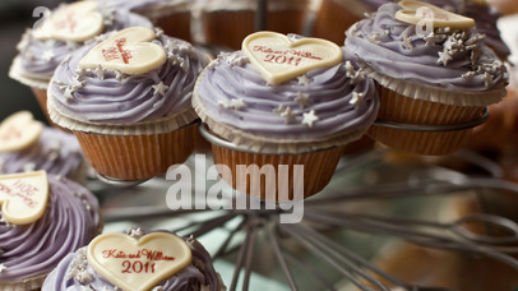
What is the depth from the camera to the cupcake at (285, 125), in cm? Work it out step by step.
Edges: (192, 106), (378, 106)
Real size across the line of sight ≈ 7.2 cm
Apparent size = 378 - 192 = 186 px
Focal length ≈ 1010 px
Depth = focal length · real size / apparent size = 1010 · 7.2 / 186 = 39.1 cm
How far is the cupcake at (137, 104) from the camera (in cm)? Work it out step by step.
Edges: (46, 109), (194, 110)
Real size across the line of sight ≈ 6.0 cm
Apparent size = √((194 - 46)² + (110 - 109)²) = 148 px
Depth = focal length · real size / apparent size = 1010 · 6.0 / 148 = 40.9 cm
